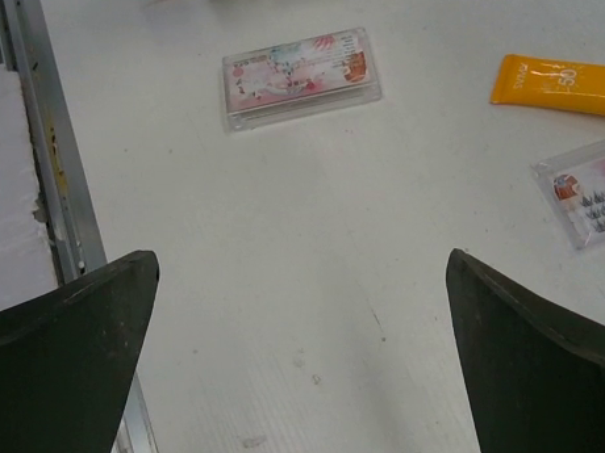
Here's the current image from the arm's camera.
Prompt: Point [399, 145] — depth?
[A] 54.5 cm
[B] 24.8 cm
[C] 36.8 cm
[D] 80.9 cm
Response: [C]

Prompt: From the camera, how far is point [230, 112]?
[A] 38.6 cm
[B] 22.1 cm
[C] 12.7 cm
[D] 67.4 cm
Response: [A]

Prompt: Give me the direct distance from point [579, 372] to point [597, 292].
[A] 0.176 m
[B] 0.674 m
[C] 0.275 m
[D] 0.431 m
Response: [C]

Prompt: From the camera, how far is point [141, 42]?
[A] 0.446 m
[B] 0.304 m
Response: [A]

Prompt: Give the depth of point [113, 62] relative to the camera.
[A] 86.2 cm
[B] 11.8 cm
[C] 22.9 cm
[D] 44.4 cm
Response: [D]

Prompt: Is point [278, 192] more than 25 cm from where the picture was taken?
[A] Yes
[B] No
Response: [A]

